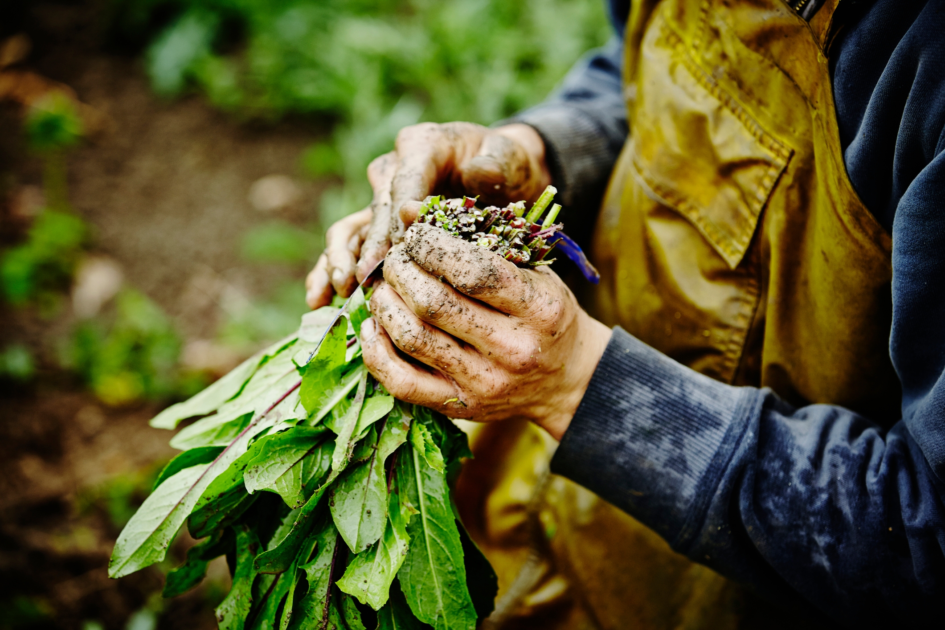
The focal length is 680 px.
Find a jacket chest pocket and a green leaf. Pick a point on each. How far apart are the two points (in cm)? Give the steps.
Jacket chest pocket: at (701, 146), depth ~ 40.2 cm
Green leaf: at (171, 508), depth ~ 36.3 cm
Offset across the image ~ 35.8 cm
Depth offset = 40.2 - 36.3 = 3.9 cm
Distance = sqrt(offset across the image**2 + depth offset**2) = sqrt(35.8**2 + 3.9**2) = 36.0 cm
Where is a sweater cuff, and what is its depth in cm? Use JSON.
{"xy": [653, 436], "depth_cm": 36.8}
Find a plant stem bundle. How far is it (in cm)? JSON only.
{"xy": [500, 226], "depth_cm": 35.8}
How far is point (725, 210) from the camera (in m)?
0.395
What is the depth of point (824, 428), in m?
0.359
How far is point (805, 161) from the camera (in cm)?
35.6
